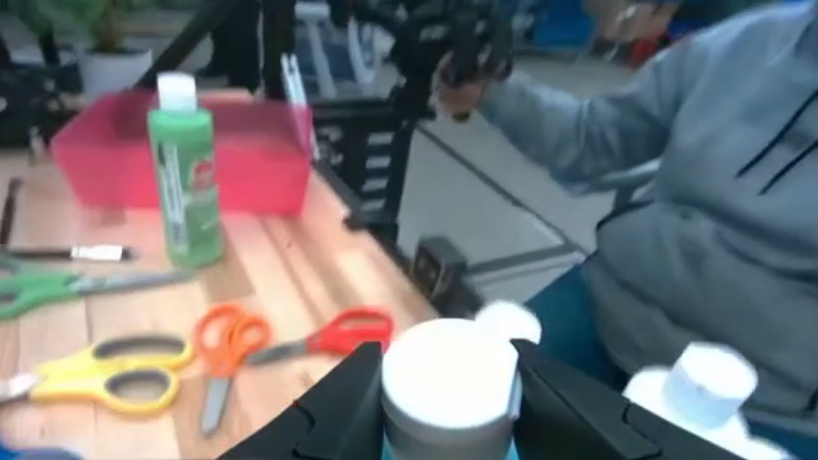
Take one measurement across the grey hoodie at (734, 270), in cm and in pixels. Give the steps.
True span: about 59.1 cm
Opposite edges: (673, 46), (776, 424)
Span in pixels = sqrt((776 - 673)^2 + (424 - 46)^2) = 392 px
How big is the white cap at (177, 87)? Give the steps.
True span: about 3.1 cm
Opposite edges: (177, 72), (177, 110)
Span in pixels = 110 - 72 = 38 px
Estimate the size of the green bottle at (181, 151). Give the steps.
True span: about 17.0 cm
Opposite edges: (175, 73), (192, 267)
Span in pixels = sqrt((192 - 175)^2 + (267 - 73)^2) = 195 px
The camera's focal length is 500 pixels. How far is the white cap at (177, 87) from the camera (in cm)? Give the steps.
Distance = focal length * true span / span in pixels = 500 * 3.1 / 38 = 40.8 cm
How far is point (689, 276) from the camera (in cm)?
69.8
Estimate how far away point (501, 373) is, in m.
0.093
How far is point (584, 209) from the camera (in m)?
2.683
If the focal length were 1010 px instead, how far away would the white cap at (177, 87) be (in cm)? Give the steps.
Distance = focal length * true span / span in pixels = 1010 * 3.1 / 38 = 82.4 cm
